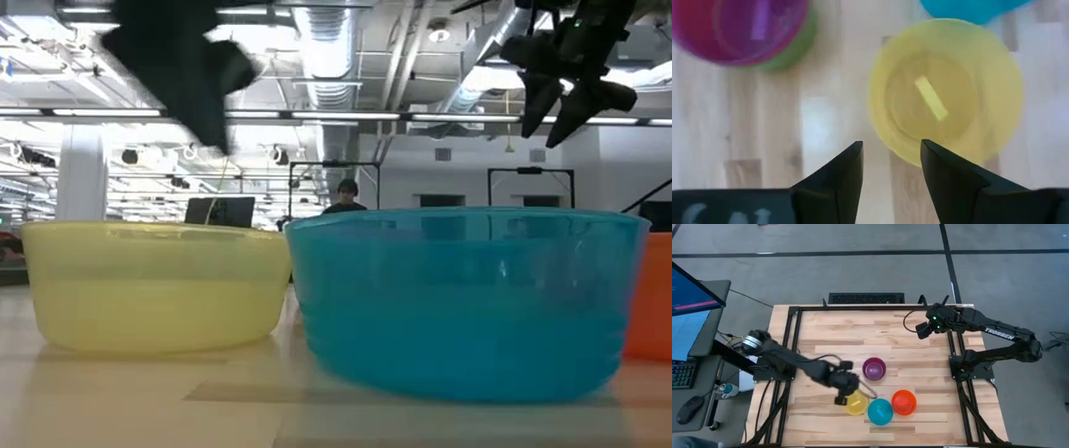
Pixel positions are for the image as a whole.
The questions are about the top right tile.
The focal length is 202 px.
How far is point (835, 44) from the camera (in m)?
0.207
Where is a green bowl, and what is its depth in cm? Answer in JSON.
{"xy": [797, 44], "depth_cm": 19.0}
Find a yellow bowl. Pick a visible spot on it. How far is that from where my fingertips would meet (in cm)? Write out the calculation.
Where the fingertips would meet: pixel (890, 149), depth ~ 11.0 cm
Yellow bowl: pixel (944, 100), depth ~ 19.8 cm
Forward = object depth - fingertip depth = 19.8 - 11.0 = 8.8 cm
Right of the fingertips ~ 6.2 cm
Down from the fingertips ~ -3.3 cm
Straight-line distance = sqrt(forward**2 + right**2 + down**2) = sqrt(8.8**2 + 6.2**2 + (-3.3)**2) = 11.3 cm
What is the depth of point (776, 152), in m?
0.202
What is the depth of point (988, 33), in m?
0.198
